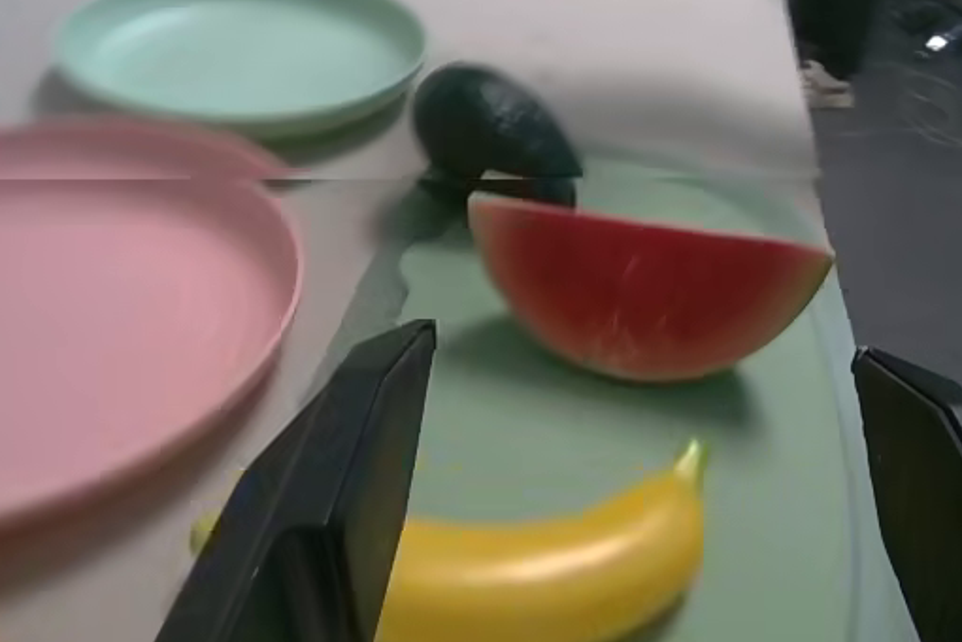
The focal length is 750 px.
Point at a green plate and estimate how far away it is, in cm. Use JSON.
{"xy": [263, 53], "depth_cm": 44.0}
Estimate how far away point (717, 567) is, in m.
0.235
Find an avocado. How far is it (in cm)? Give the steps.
Location: (480, 121)
Edges: (415, 124), (553, 119)
Size in pixels = sqrt((553 - 415)**2 + (124 - 119)**2) = 138 px
Actual size ~ 6.4 cm
Depth = focal length * actual size / size in pixels = 750 * 6.4 / 138 = 34.8 cm
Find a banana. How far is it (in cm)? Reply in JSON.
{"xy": [480, 593], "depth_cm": 17.9}
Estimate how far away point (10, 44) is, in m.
0.416
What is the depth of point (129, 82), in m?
0.390
